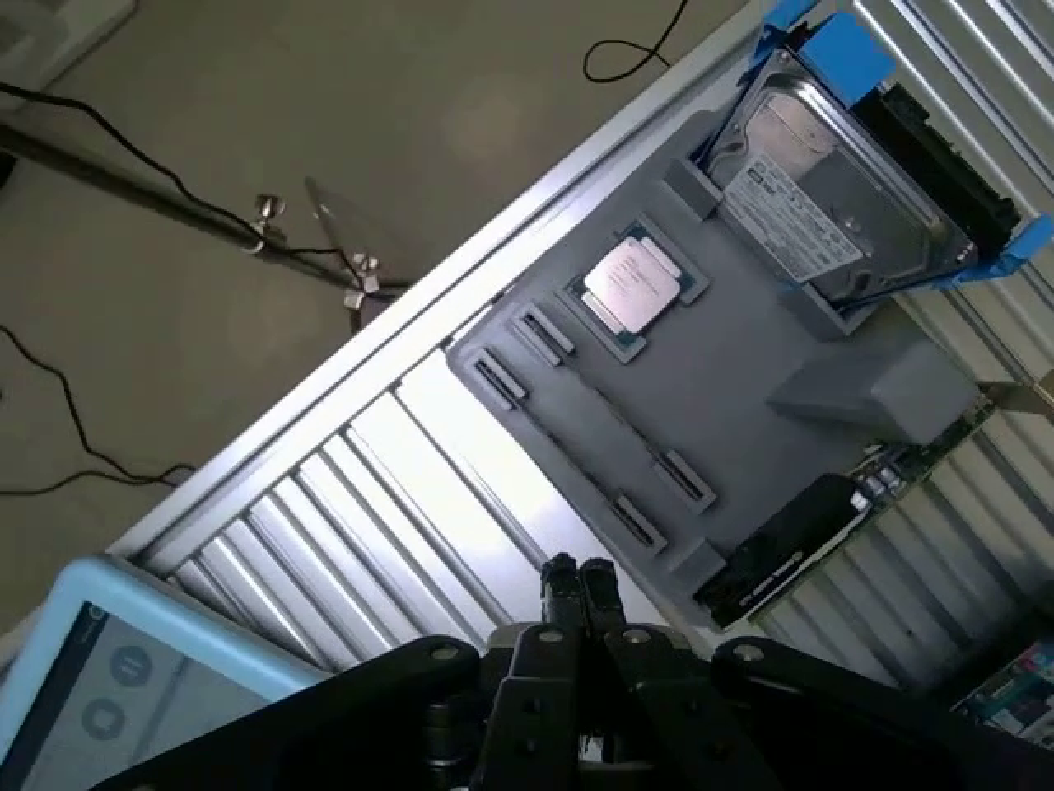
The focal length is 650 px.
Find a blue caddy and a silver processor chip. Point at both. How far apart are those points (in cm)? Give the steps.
Blue caddy: at (840, 182), depth ≈ 23.7 cm
Silver processor chip: at (634, 284), depth ≈ 34.8 cm
Gap in the image plane ≈ 6.0 cm
Depth gap = 34.8 - 23.7 = 11.1 cm
Distance = √(gap in the image plane² + depth gap²) = √(6.0² + 11.1²) = 12.6 cm
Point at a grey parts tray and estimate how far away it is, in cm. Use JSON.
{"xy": [741, 378], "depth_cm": 35.8}
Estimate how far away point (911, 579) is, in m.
0.365
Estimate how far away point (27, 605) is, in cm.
125.6
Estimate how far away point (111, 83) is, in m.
1.238
